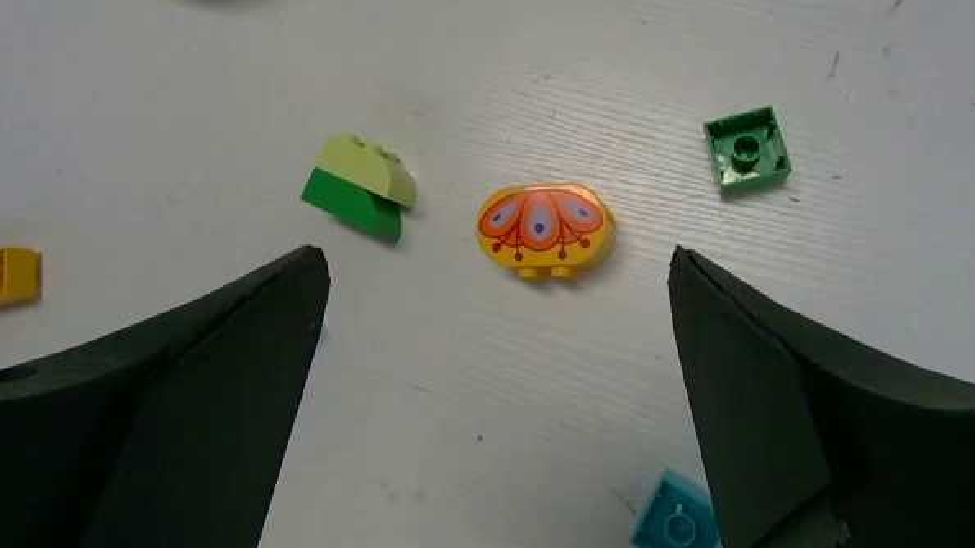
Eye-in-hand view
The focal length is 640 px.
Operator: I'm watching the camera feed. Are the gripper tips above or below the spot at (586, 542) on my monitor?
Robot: The gripper tips appear above the spot at (586, 542) in the picture.
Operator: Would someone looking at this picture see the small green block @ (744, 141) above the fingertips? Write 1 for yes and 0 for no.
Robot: 1.
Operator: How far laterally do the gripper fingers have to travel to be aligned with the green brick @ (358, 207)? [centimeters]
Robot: Lining my fingers up with the green brick @ (358, 207) takes a sideways move of 8.0 centimeters left.
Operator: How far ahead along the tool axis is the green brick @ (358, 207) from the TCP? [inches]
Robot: Measured along the approach axis, the fingertips are short of the green brick @ (358, 207) by 4.7 inches.
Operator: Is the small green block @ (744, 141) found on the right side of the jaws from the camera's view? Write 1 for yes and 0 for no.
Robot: 1
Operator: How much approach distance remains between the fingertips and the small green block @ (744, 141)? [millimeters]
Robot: The small green block @ (744, 141) lies ahead of the gripper tips, along the gripper axis, by 122 millimeters.
